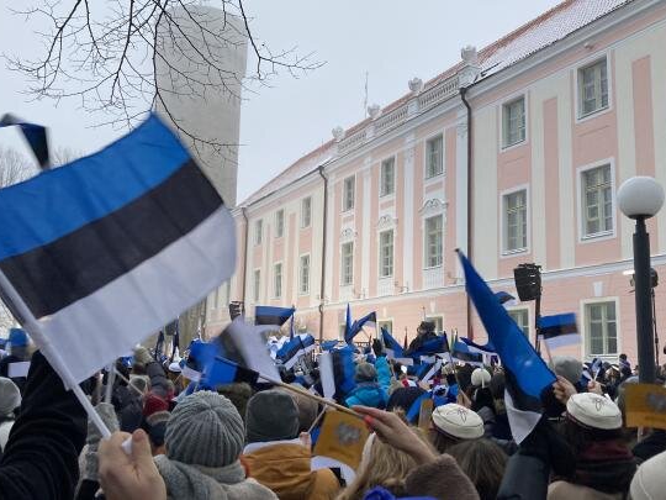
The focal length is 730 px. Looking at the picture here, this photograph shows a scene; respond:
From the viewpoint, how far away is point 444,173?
1023 inches

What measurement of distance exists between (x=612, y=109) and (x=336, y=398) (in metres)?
16.4

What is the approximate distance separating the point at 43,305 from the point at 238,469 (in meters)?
0.83

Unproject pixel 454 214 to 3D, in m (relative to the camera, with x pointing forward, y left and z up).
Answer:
(25.24, -4.17, 1.23)

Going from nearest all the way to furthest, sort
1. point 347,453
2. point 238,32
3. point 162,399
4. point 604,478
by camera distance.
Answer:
point 604,478 < point 347,453 < point 162,399 < point 238,32

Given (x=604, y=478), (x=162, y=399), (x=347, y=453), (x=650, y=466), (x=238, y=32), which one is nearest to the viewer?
(x=650, y=466)

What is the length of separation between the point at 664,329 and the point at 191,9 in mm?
14764

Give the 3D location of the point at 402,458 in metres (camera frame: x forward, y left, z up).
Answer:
(2.65, -0.25, -0.75)

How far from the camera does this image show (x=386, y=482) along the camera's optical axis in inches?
102

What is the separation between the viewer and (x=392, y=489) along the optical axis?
255cm

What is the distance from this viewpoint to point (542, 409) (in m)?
3.13

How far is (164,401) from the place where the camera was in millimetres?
5559

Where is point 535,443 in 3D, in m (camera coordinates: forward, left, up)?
(3.00, -0.83, -0.79)

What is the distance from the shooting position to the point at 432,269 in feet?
86.2

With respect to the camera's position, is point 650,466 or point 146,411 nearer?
point 650,466

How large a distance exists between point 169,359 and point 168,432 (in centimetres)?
1217

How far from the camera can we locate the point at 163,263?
7.88 ft

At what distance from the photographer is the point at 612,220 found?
63.5 feet

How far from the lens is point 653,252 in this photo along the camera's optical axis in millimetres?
18152

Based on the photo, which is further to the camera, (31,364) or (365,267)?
(365,267)

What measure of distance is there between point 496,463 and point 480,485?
0.12m

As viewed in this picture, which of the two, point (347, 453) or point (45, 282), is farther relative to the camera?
point (347, 453)

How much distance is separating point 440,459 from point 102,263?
1.20 metres
